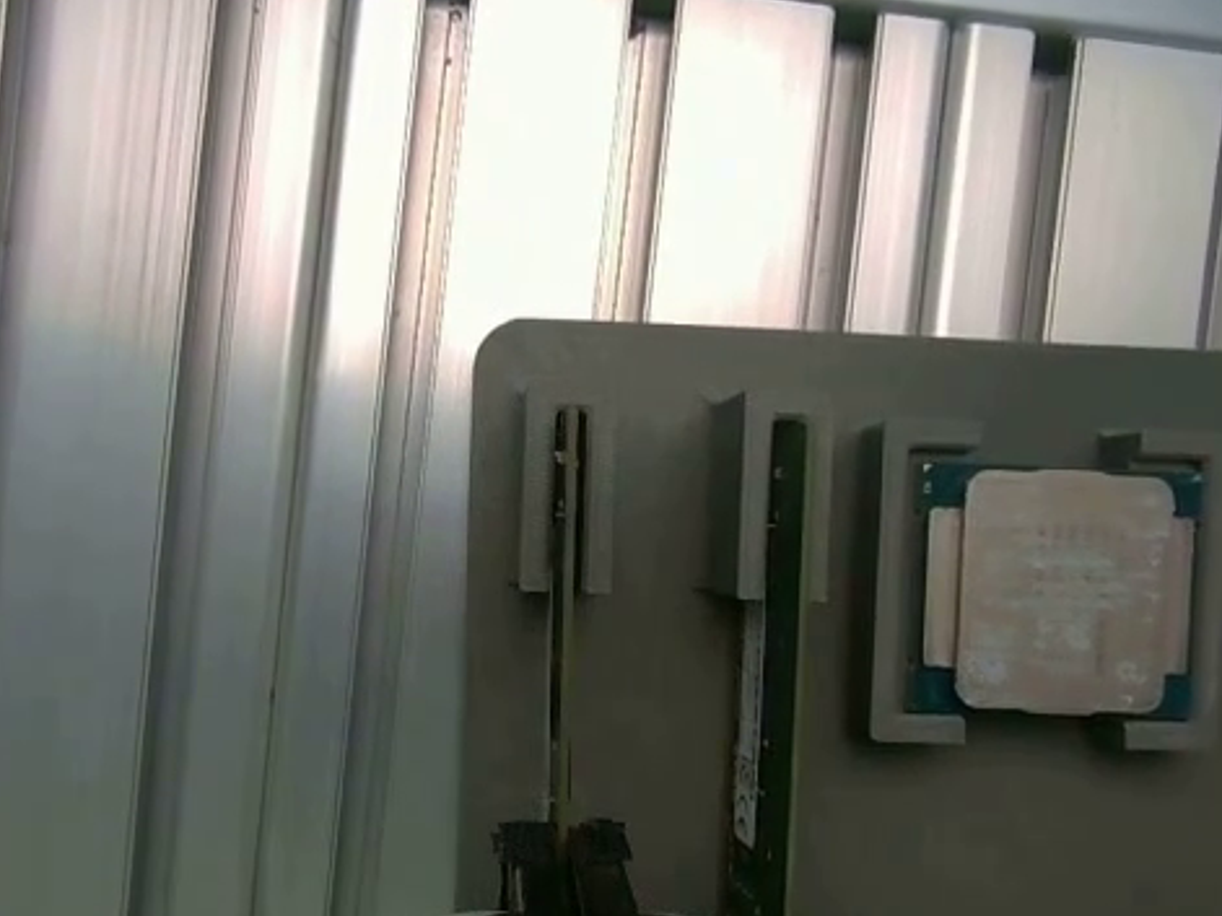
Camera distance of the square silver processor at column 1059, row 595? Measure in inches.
7.1

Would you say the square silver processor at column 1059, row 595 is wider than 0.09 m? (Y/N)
N

